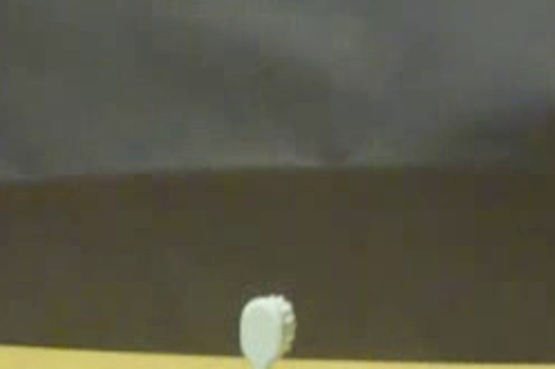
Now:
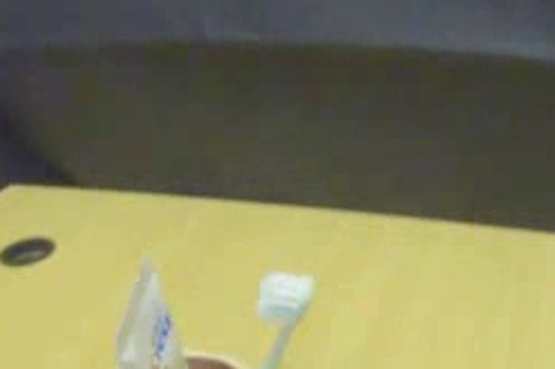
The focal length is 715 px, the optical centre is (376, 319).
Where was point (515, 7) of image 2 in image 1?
[249, 116]
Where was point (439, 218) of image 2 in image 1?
[211, 348]
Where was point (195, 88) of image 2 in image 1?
out of view
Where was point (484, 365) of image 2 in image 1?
out of view
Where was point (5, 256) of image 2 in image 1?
out of view
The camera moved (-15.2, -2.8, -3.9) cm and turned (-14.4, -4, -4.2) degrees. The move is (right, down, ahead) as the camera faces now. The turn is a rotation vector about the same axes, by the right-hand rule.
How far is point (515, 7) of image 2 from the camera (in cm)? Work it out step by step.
In image 1: (249, 116)
Lens distortion: too large to triangulate
Depth: about 49.9 cm
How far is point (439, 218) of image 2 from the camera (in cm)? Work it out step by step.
In image 1: (211, 348)
Lens distortion: too large to triangulate
Depth: about 63.7 cm
